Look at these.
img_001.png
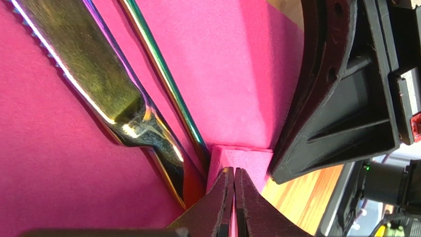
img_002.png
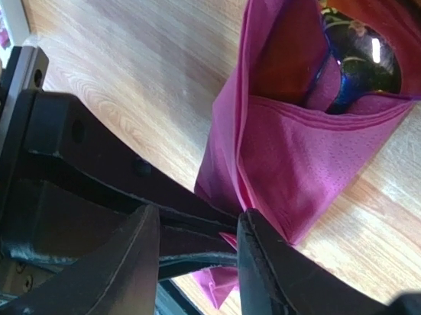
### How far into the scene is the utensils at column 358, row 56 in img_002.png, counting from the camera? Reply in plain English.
That's 12.4 cm.

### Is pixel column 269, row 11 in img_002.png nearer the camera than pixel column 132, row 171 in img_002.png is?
yes

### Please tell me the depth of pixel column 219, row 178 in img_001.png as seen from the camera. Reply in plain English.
12.5 cm.

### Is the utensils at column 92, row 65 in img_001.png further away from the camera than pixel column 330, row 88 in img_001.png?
no

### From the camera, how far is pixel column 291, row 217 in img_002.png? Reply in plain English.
The depth is 17.8 cm.

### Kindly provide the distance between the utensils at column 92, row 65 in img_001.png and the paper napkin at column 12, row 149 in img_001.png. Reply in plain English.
Somewhere around 3.1 cm.

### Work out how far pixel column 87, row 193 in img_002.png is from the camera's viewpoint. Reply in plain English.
That's 16.4 cm.

